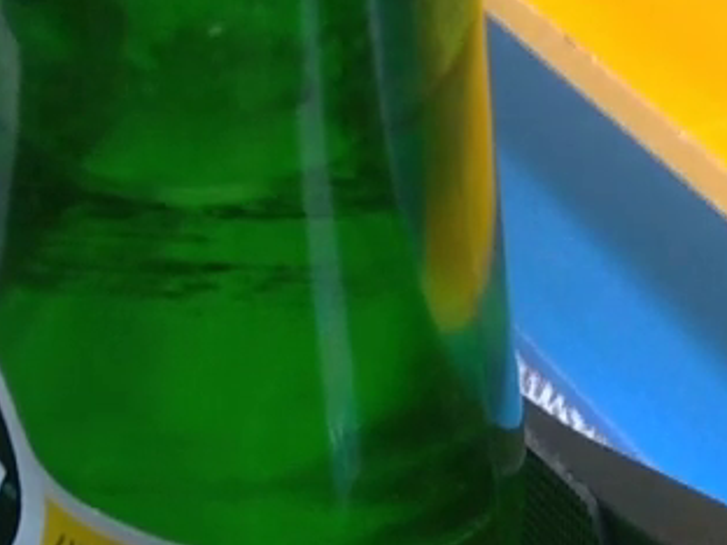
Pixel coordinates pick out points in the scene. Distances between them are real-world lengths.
straight-line distance the spot at (432,466) to the spot at (15,19): 1.9 inches
the spot at (432,466) depth (from camera): 3.1 inches
the spot at (15,19) distance from lens: 2.5 inches
measured distance the spot at (525,357) to the spot at (406,436): 10.9 inches
the spot at (525,357)-the spot at (64,327) closer to camera: the spot at (64,327)
